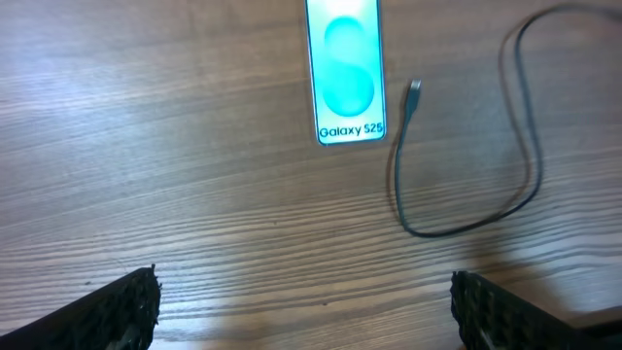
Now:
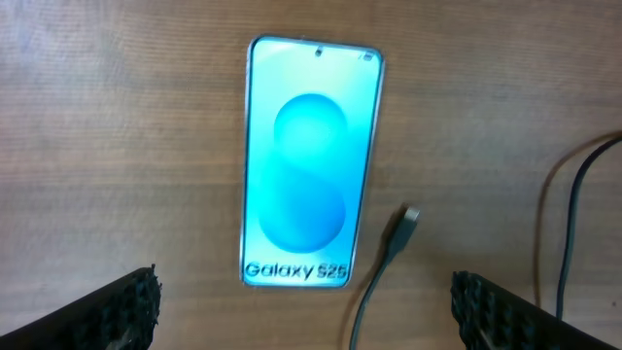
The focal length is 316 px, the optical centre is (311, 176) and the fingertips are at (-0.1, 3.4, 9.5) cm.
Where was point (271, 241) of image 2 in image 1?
[333, 111]
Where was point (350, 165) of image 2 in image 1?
[371, 57]
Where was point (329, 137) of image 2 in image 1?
[356, 41]
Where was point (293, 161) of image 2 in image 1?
[339, 59]
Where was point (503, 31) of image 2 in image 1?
out of view
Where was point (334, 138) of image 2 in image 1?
[359, 41]
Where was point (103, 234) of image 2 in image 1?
[233, 124]
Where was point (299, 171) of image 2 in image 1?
[343, 64]
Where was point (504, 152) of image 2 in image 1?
[466, 37]
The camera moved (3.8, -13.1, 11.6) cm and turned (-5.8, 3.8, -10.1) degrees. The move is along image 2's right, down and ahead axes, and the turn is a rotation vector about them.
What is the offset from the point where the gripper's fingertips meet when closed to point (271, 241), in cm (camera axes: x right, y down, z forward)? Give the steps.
In image 1: (333, 111)
Lens distortion: small
Without the rotation = (333, 111) rotated by (5.8, -3.8, 10.1) degrees = (327, 80)
Parallax in y = 80 − 241 = -161 px
Pixels from centre = 80 − 176 = -96 px
Depth = (focal length × move down − pixels from centre × move ahead) / parallax = (316 × (-13.1) − (-96) × 11.6) / (-161) = (-4139.6 − (-1113.6)) / (-161) = -3026 / (-161) = 18.8 cm
Right of the camera = (x − centre x) × depth / focal length = (271 − 311) × 18.8 / 316 = -2.4 cm
Down from the camera = (y − centre y) × depth / focal length = (241 − 176) × 18.8 / 316 = 3.9 cm
Offset = (right, down, depth) − fingertips = (-2.4, 3.9, 18.8) − (-0.1, 3.4, 9.5) = (-2.3, 0.5, 9.3) cm
Between the fingers? no
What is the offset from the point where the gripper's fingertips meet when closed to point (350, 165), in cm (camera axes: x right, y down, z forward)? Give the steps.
In image 1: (371, 57)
Lens distortion: small
Without the rotation = (371, 57) rotated by (5.8, -3.8, 10.1) degrees = (375, 32)
Parallax in y = 32 − 165 = -133 px
Pixels from centre = 32 − 176 = -144 px
Depth = (focal length × move down − pixels from centre × move ahead) / parallax = (316 × (-13.1) − (-144) × 11.6) / (-133) = (-4139.6 − (-1670.4)) / (-133) = -2469.2 / (-133) = 18.6 cm
Right of the camera = (x − centre x) × depth / focal length = (350 − 311) × 18.6 / 316 = 2.3 cm
Down from the camera = (y − centre y) × depth / focal length = (165 − 176) × 18.6 / 316 = -0.6 cm
Offset = (right, down, depth) − fingertips = (2.3, -0.6, 18.6) − (-0.1, 3.4, 9.5) = (2.4, -4.0, 9.1) cm
Between the fingers? no
